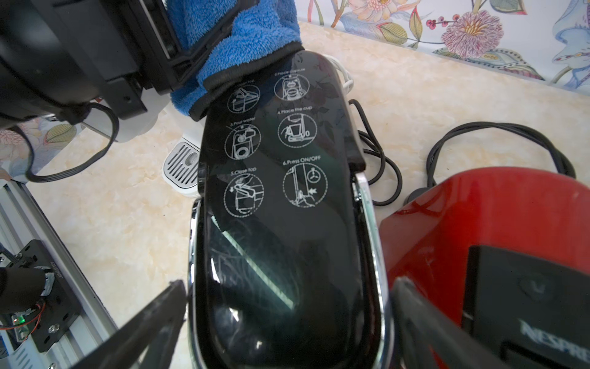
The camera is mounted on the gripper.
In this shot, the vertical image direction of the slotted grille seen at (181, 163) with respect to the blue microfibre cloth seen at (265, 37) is down.
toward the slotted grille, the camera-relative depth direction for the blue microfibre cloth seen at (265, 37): farther
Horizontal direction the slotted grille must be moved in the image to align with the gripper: right.
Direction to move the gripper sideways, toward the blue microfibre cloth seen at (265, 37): left.
